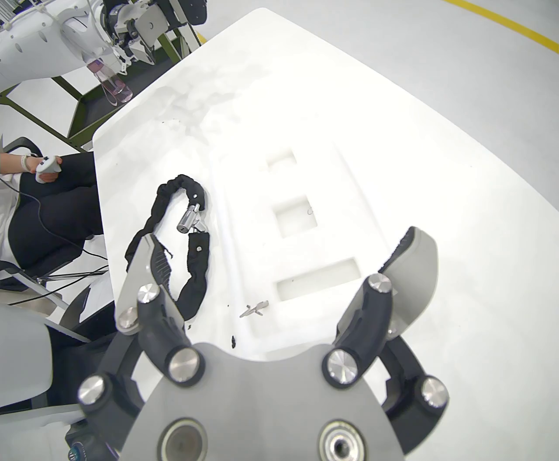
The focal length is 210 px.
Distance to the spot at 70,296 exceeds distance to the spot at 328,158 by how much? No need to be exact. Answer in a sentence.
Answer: That's about 58 cm.
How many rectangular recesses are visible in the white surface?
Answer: Three recesses.
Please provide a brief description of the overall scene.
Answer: A gripper with two jaws is positioned over a white table, on which lie a black fabric-covered chain lock and a small metallic item beside shallow rectangular recesses. Part of a white robotic arm is visible at the upper left, and a seated person in dark trousers is partly visible at the left edge. The floor beyond the table is pale grey with a yellow line.
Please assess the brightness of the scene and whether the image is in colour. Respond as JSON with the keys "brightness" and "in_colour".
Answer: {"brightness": "bright", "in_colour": true}
